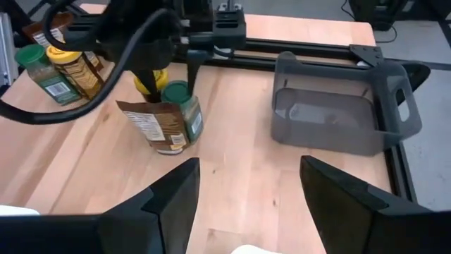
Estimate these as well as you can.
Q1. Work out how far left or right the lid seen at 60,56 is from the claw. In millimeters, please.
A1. left: 272 millimeters

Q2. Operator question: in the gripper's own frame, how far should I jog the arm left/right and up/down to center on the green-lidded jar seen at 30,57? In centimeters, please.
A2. left: 31.9 centimeters, then up: 3.4 centimeters

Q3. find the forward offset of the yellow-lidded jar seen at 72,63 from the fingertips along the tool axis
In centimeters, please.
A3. about 28.2 centimeters

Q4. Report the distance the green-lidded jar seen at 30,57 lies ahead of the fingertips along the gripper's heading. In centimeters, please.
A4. about 27.2 centimeters

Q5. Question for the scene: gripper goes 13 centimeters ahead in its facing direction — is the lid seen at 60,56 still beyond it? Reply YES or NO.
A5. YES

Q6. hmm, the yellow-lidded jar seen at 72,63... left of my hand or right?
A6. left

